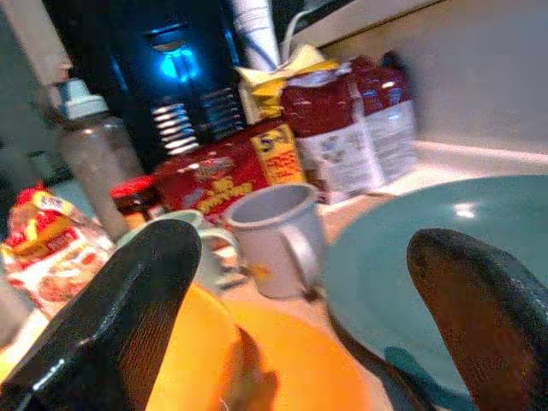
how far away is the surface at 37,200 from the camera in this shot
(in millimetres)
390 millimetres

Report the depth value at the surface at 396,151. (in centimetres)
45.4 centimetres

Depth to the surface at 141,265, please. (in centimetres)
6.9 centimetres

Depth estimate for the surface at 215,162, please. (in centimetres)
41.6 centimetres

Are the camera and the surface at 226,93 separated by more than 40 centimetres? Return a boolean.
true

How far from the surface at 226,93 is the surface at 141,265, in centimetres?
58.8 centimetres

